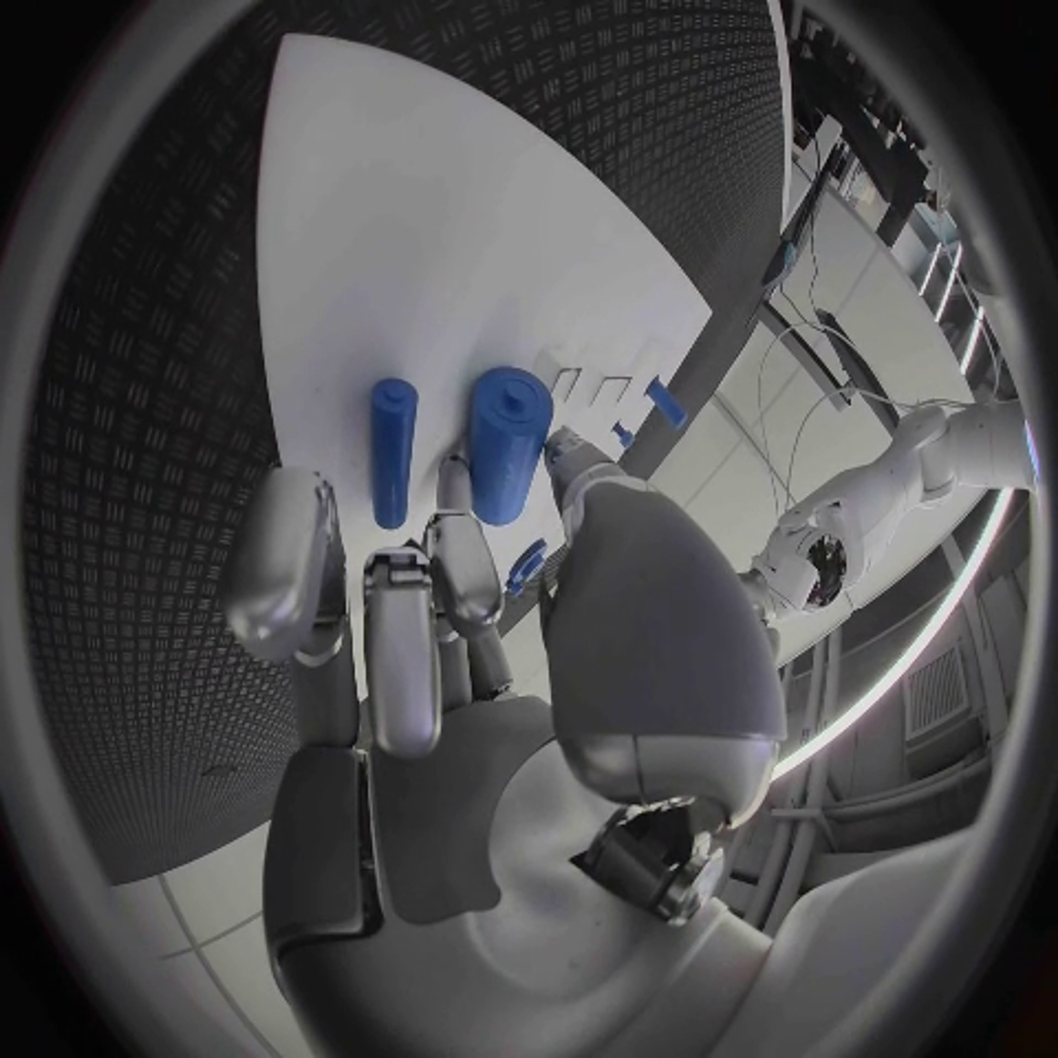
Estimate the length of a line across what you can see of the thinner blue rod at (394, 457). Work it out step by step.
Actual size ≈ 4.7 cm
Opposite edges: (394, 380), (394, 527)
Size in pixels = 527 - 380 = 147 px
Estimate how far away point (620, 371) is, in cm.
20.0
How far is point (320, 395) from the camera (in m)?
0.073
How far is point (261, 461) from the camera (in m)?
0.072
